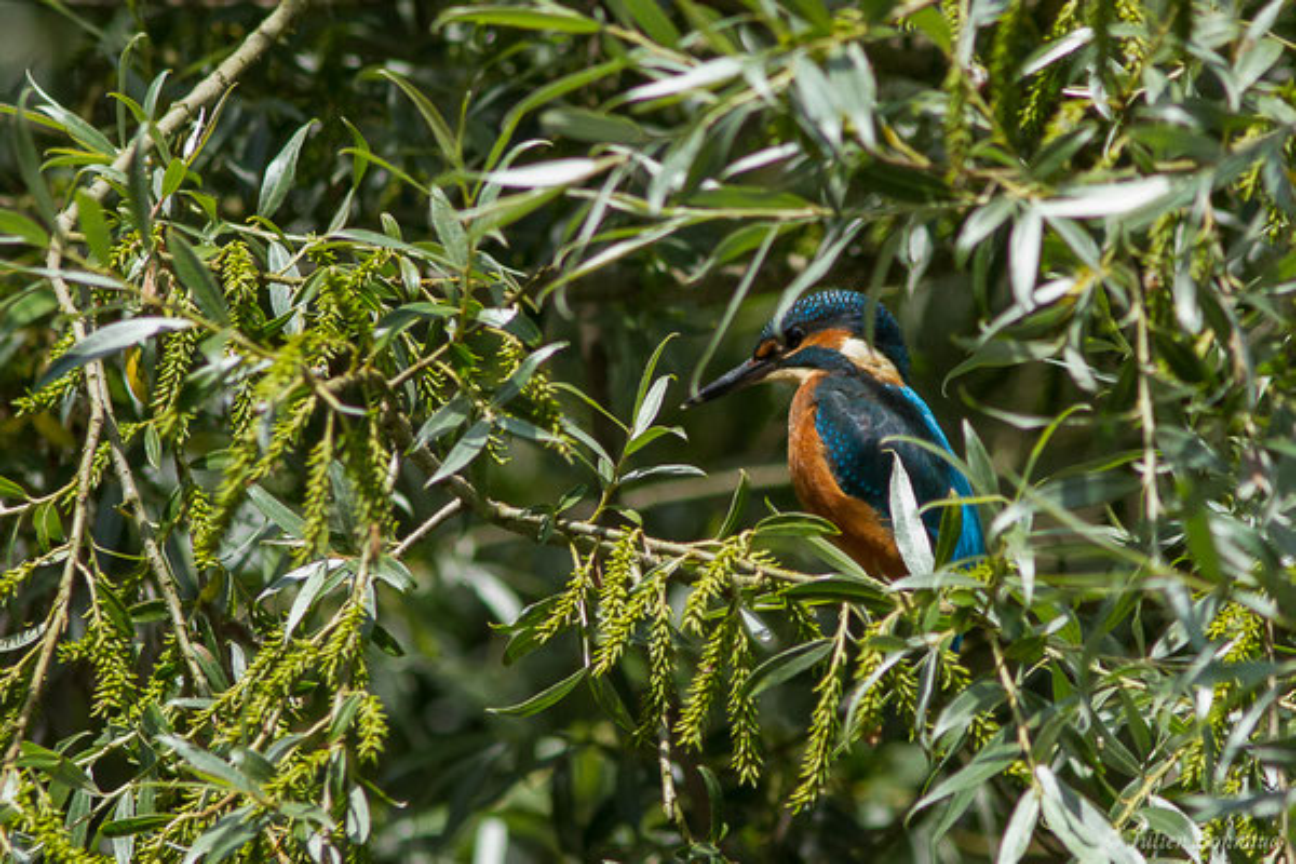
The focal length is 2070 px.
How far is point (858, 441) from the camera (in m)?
0.698
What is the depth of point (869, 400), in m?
0.716
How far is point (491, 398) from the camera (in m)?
0.495
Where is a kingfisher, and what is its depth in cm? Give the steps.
Pixel: (854, 424)
Edge pixels: (793, 303), (955, 560)
Apparent size = √((955 − 793)² + (560 − 303)²) = 304 px
Physical size ≈ 10.5 cm
Depth = focal length × physical size / apparent size = 2070 × 10.5 / 304 = 71.5 cm
